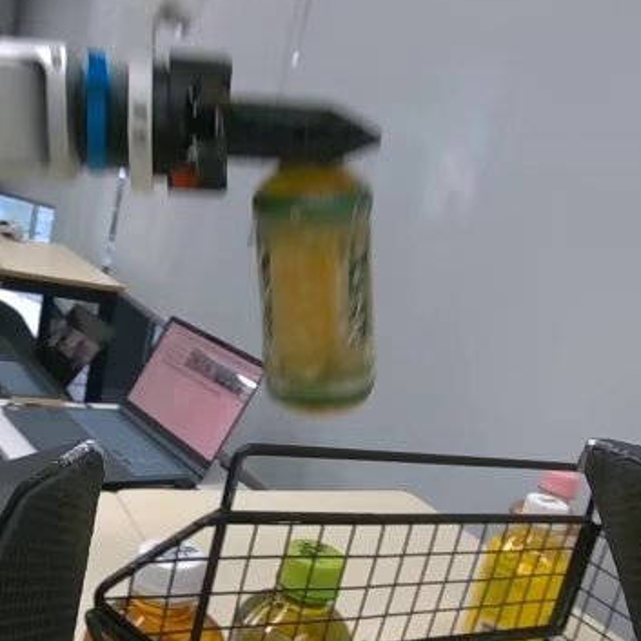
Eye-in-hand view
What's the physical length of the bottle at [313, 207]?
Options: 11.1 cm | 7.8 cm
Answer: 11.1 cm
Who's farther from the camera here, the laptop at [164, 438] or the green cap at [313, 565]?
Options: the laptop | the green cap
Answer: the laptop
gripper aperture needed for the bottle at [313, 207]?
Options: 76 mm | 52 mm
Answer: 52 mm
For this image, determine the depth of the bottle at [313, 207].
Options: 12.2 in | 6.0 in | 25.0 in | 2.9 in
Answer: 12.2 in
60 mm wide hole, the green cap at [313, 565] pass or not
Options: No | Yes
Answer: Yes
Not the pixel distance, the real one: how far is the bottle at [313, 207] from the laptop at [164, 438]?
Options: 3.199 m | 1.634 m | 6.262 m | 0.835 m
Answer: 0.835 m
